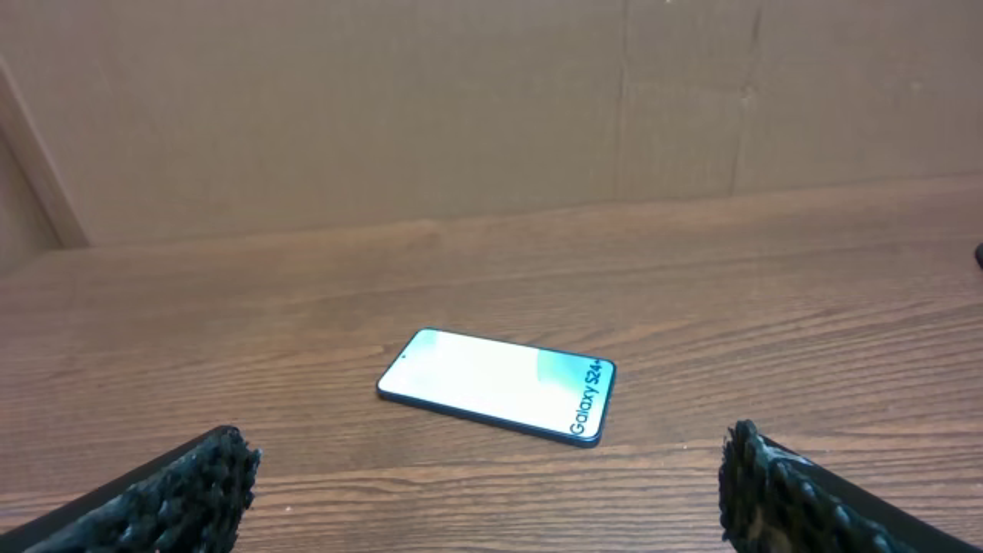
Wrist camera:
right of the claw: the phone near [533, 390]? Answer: Yes.
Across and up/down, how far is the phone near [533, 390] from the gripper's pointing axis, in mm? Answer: Right: 28mm / down: 145mm.
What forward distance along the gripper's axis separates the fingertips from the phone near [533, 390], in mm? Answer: 198mm.
